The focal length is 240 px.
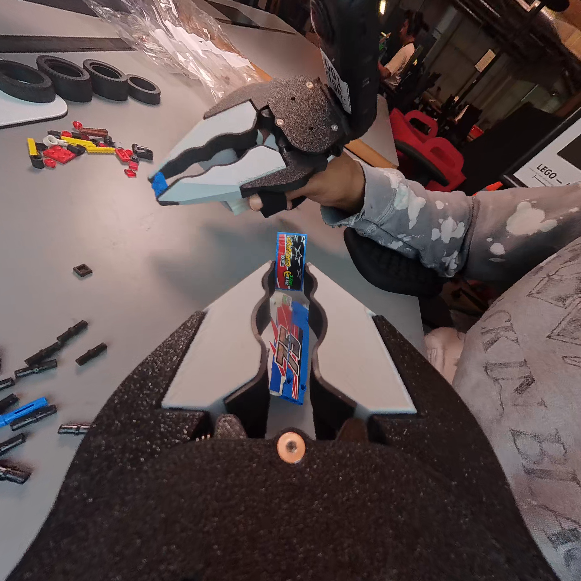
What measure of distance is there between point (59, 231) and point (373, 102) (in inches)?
10.28

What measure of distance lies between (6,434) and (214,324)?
5.00 inches

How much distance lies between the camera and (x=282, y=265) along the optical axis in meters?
0.135

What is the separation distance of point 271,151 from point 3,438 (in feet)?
0.760

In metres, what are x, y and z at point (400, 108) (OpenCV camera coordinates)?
(1.117, -1.856, 2.481)

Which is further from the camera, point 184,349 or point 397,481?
point 184,349

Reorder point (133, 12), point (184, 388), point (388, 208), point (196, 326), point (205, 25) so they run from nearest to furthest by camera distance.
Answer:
1. point (184, 388)
2. point (196, 326)
3. point (388, 208)
4. point (133, 12)
5. point (205, 25)

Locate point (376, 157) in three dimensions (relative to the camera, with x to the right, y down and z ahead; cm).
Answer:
(22.1, -34.3, 62.9)

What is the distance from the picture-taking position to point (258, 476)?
47mm

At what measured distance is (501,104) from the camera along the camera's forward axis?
4483 mm

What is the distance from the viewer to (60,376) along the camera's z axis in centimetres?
13.9

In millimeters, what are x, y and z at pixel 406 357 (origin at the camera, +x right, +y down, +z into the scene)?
(37, 21, 78)

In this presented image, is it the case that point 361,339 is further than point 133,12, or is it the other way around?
point 133,12

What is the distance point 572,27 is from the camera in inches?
148.54

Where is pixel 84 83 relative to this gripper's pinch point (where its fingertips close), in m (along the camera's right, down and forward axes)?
(-0.225, -0.213, 0.115)

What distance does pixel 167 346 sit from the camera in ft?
0.264

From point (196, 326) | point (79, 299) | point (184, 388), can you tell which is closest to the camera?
point (184, 388)

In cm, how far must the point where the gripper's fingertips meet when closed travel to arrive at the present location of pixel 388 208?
19.7

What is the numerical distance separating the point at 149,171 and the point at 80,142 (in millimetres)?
60

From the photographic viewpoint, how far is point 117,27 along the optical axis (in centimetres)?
38.0

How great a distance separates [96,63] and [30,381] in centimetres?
37.7

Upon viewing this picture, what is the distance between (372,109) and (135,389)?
0.793 ft

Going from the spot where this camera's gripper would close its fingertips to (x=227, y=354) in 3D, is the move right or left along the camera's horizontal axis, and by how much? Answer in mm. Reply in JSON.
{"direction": "left", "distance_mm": 20}

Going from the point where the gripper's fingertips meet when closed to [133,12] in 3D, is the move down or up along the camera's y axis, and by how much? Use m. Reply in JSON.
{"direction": "up", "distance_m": 0.448}

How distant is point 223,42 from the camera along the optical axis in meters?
0.534

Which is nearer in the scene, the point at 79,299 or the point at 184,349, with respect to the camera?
the point at 184,349

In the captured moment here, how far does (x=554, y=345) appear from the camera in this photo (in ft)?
0.639
